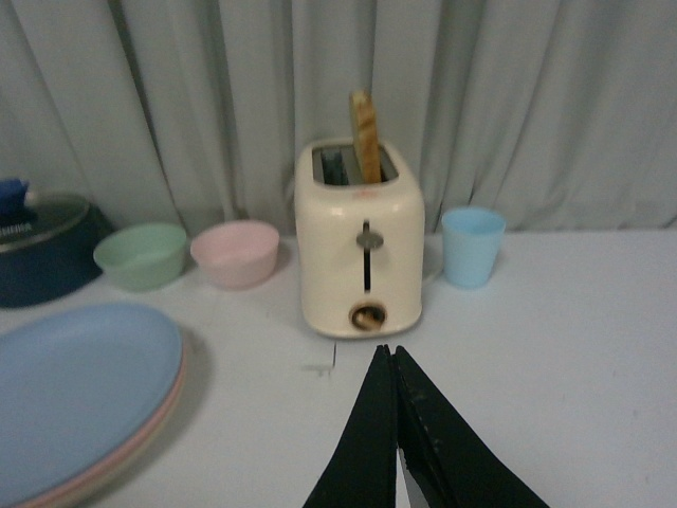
The depth of the cream toaster at (360,249) is 15.5 inches.
Seen from the camera, of the point at (234,446) and the point at (660,361) the further one is the point at (660,361).
The depth of the point at (516,21) is 17.8 inches.
From the camera's viewpoint, the closer of the point at (69,476) and the point at (231,298) is the point at (69,476).
Going straight from the point at (234,446) to the point at (592,163) covers 22.2 inches.
The point at (86,87) lies at roughly 19.8 inches from the camera.
From the viewpoint of this photo, the point at (592,163) is 22.4 inches away.
